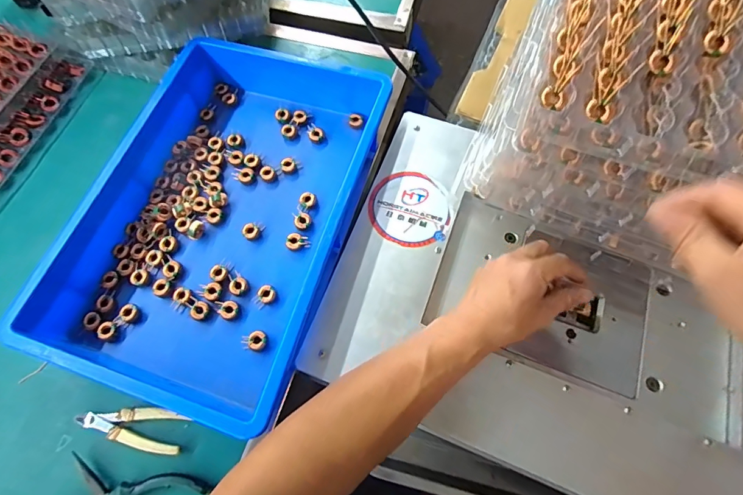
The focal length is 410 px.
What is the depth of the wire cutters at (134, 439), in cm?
43.9
